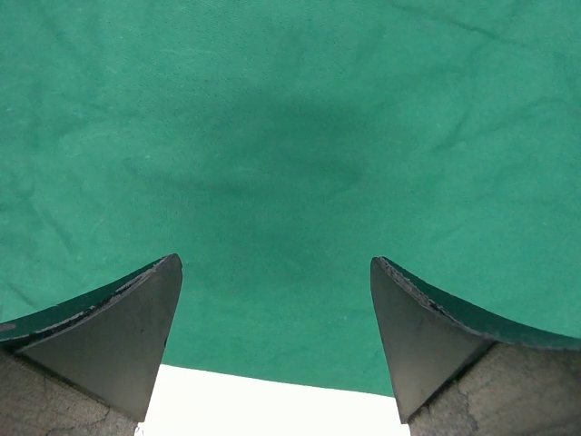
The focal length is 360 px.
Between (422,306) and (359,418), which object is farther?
(359,418)

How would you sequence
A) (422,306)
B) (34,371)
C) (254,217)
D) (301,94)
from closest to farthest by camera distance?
(34,371), (422,306), (301,94), (254,217)

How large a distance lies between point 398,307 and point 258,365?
0.707ft

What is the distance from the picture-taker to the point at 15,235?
246 millimetres

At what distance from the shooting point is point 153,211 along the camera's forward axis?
0.813ft

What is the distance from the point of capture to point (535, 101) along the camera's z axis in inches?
9.54

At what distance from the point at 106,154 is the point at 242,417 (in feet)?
0.808

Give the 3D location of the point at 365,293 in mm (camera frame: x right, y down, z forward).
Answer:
(61, 57, 282)

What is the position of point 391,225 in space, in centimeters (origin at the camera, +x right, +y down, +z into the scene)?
(7.6, 0.3, 26.5)

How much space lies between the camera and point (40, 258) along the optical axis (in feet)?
0.829

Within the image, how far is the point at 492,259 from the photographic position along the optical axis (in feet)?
0.920

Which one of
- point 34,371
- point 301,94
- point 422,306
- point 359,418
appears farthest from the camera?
point 359,418

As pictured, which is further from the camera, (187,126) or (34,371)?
(187,126)

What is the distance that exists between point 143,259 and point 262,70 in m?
0.155

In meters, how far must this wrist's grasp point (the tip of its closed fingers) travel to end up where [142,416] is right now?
0.071

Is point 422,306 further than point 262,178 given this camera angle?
No

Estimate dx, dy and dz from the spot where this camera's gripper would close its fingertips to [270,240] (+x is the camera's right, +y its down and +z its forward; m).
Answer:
(-0.009, -0.004, 0.112)

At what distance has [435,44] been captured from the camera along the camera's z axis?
226mm

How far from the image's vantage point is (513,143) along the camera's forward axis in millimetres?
251

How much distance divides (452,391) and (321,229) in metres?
0.188

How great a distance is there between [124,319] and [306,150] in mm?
172

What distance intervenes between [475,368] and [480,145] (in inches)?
8.84

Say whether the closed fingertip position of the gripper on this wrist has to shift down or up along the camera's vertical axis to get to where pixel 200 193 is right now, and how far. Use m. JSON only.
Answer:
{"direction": "up", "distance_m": 0.037}

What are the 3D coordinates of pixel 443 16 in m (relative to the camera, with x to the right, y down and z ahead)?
(0.097, -0.128, 0.221)

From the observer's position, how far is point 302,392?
1.022ft

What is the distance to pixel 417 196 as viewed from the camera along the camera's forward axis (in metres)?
0.259

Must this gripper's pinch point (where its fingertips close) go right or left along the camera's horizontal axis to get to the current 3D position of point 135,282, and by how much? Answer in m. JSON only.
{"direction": "left", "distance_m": 0.042}
